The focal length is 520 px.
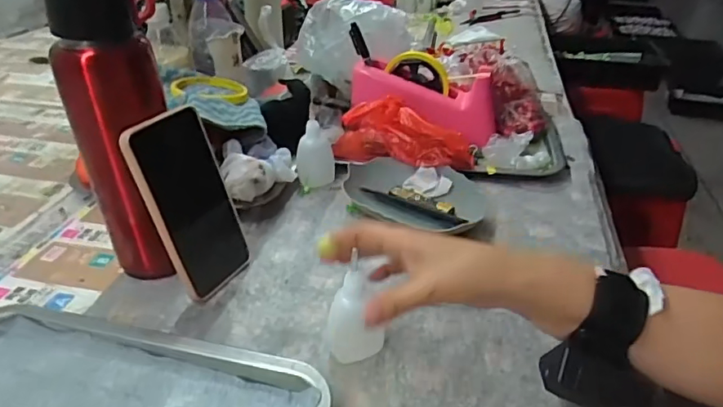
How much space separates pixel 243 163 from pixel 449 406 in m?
0.329

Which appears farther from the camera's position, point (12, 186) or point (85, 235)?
point (12, 186)

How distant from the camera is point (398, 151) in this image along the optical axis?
617mm

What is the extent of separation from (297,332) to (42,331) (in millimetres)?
207

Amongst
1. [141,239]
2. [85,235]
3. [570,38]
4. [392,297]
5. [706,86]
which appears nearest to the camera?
[392,297]

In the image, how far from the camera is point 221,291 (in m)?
0.488

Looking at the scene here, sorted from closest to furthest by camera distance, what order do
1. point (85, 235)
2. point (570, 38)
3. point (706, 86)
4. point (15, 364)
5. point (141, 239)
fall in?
1. point (15, 364)
2. point (141, 239)
3. point (85, 235)
4. point (570, 38)
5. point (706, 86)

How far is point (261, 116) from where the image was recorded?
61.1cm

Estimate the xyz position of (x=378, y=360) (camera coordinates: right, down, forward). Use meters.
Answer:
(0.014, 0.125, 0.416)

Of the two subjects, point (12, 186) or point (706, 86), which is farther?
point (706, 86)

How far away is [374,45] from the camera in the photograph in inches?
27.82

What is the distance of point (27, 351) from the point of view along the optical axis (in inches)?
16.85

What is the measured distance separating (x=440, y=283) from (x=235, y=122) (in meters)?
0.350

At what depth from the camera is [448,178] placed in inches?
23.50

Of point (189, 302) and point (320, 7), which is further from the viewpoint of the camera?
point (320, 7)

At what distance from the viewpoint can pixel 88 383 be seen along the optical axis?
1.322 feet

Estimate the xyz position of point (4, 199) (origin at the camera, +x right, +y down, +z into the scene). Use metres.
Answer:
(-0.416, -0.004, 0.624)

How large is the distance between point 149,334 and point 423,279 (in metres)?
0.221

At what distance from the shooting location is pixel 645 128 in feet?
4.200

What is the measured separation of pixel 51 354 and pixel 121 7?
27.9cm

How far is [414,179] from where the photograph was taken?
24.01 inches

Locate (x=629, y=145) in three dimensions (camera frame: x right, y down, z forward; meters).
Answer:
(0.618, -0.133, 1.188)

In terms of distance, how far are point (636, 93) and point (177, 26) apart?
4.358ft
